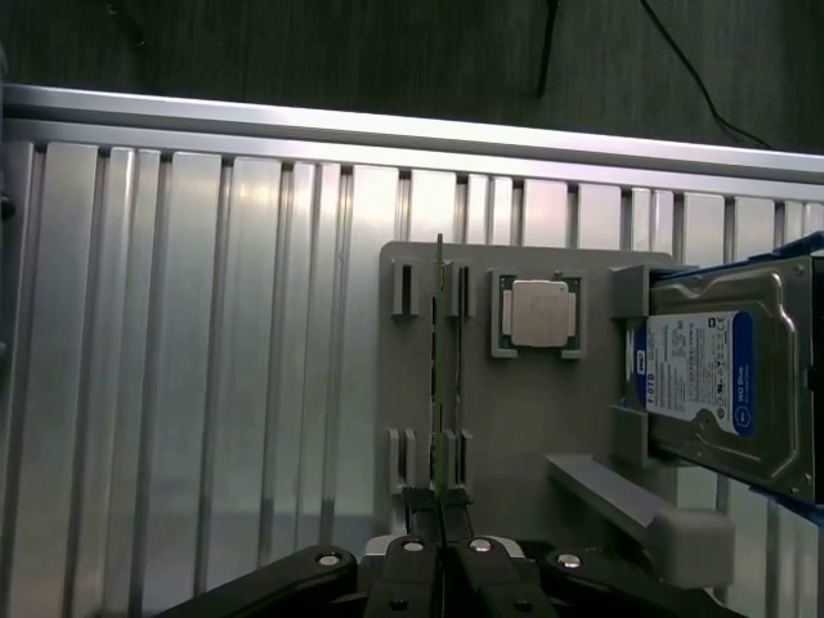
Query: Quick one: is the square silver chip under 6.3 cm wide? (Y/N)
Result: Y
